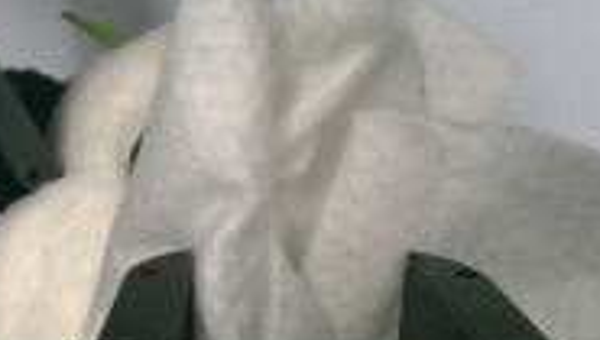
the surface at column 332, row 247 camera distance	4 in
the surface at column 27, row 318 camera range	5 in
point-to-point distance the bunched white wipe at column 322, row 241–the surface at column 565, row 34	8 in
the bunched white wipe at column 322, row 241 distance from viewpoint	4 in
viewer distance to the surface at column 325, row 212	4 in
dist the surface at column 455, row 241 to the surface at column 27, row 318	3 in
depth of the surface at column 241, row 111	4 in
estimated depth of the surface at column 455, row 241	5 in
